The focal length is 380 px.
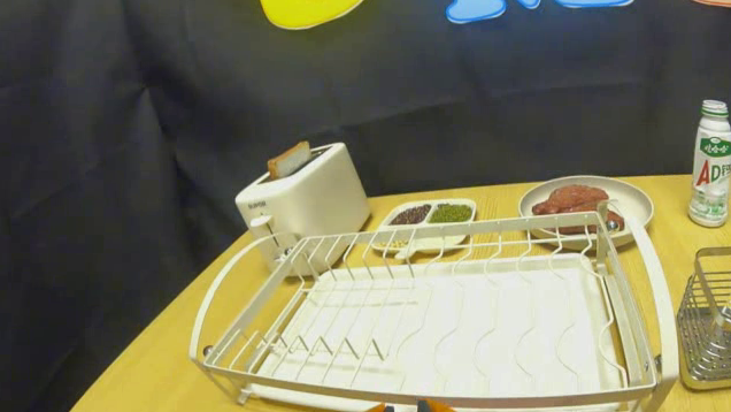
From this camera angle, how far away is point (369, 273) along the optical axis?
19.81 inches

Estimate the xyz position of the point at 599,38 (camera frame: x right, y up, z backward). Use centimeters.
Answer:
(39.8, 36.9, -52.0)

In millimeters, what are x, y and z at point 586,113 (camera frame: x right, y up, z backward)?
(397, 213, -594)

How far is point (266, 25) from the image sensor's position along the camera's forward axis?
75.3 cm

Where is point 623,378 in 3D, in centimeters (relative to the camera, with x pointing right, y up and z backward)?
(21.2, -15.6, -22.5)

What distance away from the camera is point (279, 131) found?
865 millimetres

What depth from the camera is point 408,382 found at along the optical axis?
30.9 centimetres

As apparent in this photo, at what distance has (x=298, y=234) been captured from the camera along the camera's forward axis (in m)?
0.55

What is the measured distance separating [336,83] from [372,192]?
0.29 m

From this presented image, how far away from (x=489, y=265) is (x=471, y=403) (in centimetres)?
24.9

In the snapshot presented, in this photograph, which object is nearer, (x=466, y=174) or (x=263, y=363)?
(x=263, y=363)

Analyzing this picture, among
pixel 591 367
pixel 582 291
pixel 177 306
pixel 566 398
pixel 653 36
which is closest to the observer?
pixel 566 398

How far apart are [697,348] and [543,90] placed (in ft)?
1.87

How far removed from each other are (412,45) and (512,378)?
66.9 cm

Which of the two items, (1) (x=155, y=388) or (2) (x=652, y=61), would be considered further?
(2) (x=652, y=61)

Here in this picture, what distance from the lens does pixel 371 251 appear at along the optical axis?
57.9 cm

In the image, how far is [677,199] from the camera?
1.483 ft

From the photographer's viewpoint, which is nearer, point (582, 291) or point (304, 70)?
point (582, 291)

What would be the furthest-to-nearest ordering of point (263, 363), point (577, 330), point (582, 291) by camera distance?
point (263, 363) > point (582, 291) > point (577, 330)

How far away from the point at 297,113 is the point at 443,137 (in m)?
0.33

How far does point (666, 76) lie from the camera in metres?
0.49

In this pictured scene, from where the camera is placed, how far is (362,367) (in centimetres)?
34.8

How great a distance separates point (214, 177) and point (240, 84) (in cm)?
30.1
